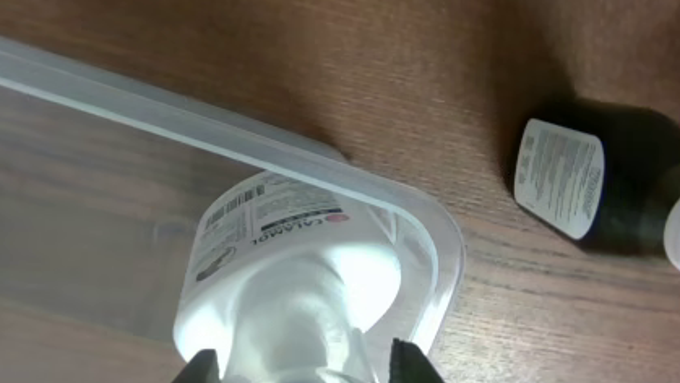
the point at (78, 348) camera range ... 23.3cm.
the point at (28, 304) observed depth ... 22.4cm.
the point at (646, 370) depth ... 28.0cm.
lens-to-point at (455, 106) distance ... 22.6cm.
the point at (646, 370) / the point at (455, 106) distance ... 17.2cm.
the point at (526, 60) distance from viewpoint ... 22.5cm.
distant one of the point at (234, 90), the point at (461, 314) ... The point at (461, 314).
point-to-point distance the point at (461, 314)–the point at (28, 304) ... 20.0cm.
